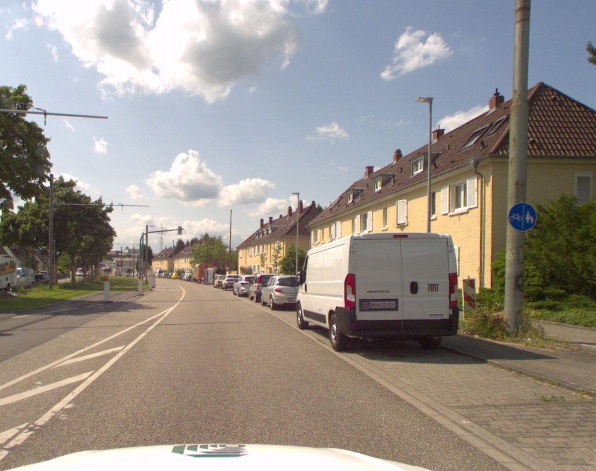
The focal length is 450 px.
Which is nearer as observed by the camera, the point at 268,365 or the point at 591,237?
the point at 268,365

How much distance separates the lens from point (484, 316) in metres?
10.8

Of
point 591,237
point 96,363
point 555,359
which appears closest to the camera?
point 96,363

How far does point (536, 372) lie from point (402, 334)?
9.33ft

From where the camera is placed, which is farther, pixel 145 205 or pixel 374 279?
pixel 145 205

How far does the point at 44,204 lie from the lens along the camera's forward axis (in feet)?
138

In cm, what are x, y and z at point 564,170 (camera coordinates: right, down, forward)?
(1042, -249, 2150)

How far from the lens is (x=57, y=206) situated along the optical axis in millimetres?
42152

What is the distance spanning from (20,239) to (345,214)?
33.8 metres

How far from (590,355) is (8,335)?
1187 cm

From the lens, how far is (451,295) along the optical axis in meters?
8.76

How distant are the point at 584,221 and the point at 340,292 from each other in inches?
457

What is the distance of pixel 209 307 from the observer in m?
19.6

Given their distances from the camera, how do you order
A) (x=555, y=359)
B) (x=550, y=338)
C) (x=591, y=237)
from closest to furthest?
(x=555, y=359)
(x=550, y=338)
(x=591, y=237)

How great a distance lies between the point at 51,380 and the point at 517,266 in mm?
15732

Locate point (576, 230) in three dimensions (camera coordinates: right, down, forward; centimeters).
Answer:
(827, -4, 1624)

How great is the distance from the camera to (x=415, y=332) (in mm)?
8585

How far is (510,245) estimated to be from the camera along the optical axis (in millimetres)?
18254

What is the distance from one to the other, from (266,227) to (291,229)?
20737 millimetres

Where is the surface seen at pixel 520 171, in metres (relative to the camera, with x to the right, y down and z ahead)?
(8.65, -2.45, 21.06)

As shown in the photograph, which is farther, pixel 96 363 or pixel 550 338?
pixel 550 338

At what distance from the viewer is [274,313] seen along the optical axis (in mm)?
16361

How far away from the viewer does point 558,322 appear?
44.9 feet
